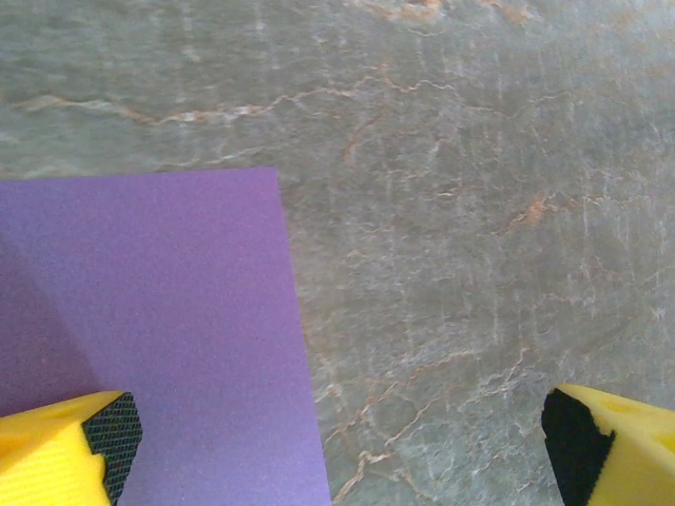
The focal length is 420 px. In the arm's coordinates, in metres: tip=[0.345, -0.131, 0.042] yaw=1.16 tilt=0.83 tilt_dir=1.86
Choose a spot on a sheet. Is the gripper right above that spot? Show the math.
Sheet: at (158, 316)
Going straight down, the gripper lands at: (271, 381)
Error right in the picture ≈ -0.030 m
Error up in the picture ≈ 0.020 m
Picture right, in the arm's axes = (cos(yaw), sin(yaw)) = (cos(1.16), sin(1.16)) = (0.399, 0.917)
Picture up, in the arm's axes = (-sin(yaw), cos(yaw)) = (-0.917, 0.399)
Move = error right × picture right + error up × picture up = -0.030 × (0.399, 0.917) + 0.020 × (-0.917, 0.399) = (-0.030, -0.020) m
Goal = tip + move = (0.345, -0.131) + (-0.030, -0.020) = (0.315, -0.151) m
Length of the move = √((-0.030)² + (-0.020)²) = 0.036 m
Lined up (within 0.02 m)? 0.036 ≥ 0.02, so no
